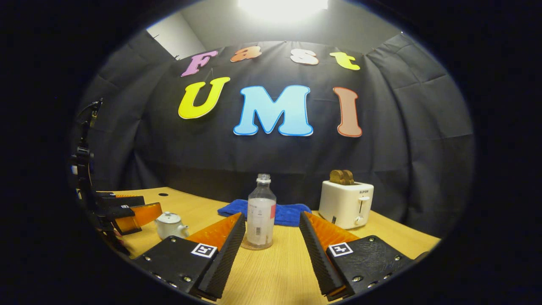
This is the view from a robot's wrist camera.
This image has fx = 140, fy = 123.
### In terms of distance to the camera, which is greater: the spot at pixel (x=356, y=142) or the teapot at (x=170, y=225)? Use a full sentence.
For the spot at pixel (x=356, y=142) versus the teapot at (x=170, y=225), the deeper object is the spot at pixel (x=356, y=142).

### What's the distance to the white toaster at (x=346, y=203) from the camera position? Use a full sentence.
The camera sees the white toaster at (x=346, y=203) at a depth of 0.322 meters.

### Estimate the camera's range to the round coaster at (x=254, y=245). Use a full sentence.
The distance from the camera to the round coaster at (x=254, y=245) is 0.251 meters.

